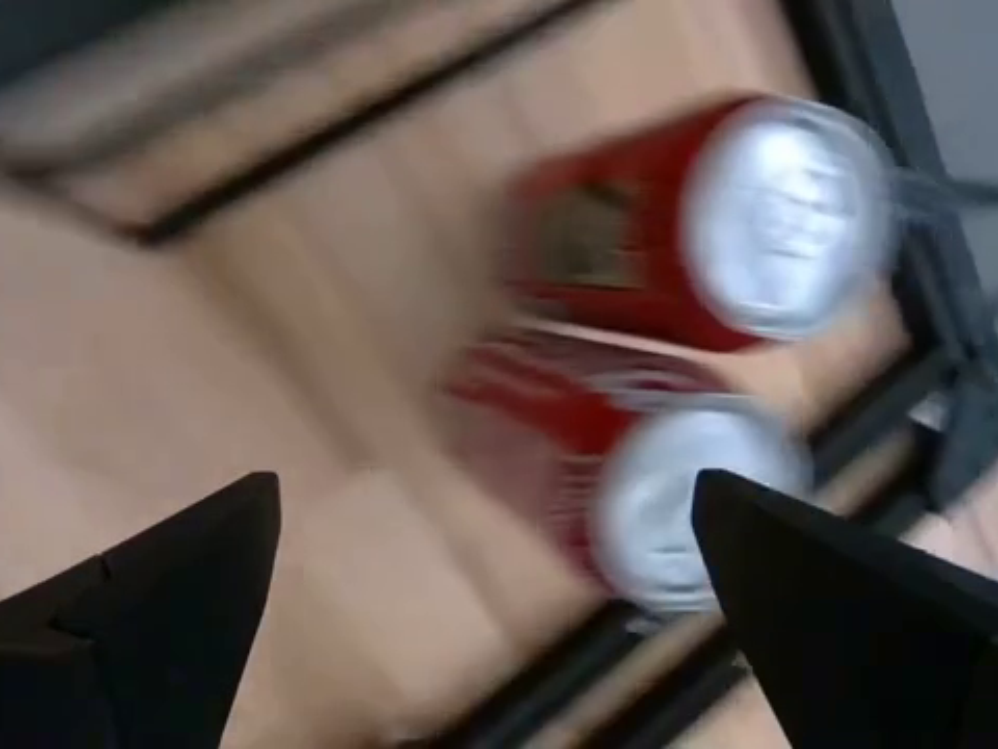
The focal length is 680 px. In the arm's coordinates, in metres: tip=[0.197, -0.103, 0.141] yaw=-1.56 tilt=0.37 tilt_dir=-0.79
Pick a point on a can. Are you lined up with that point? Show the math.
Can: pixel (701, 231)
Spot straight below the gripper: (353, 384)
Offset right in the picture: about 0.063 m
Offset up in the picture: about 0.046 m
Picture right, in the arm's axes = (cos(yaw), sin(yaw)) = (cos(-1.56), sin(-1.56)) = (0.011, -1.000)
Picture up, in the arm's axes = (-sin(yaw), cos(yaw)) = (1.000, 0.011)
Move = offset right * picture right + offset up * picture up = 0.063 * (0.011, -1.000) + 0.046 * (1.000, 0.011) = (0.047, -0.062) m
Goal = tip + move = (0.197, -0.103) + (0.047, -0.062) = (0.244, -0.165) m
Distance to move = sqrt(0.047^2 + (-0.062)^2) = 0.078 m
Lined up (within 0.02 m)? 0.078 >= 0.02, so no
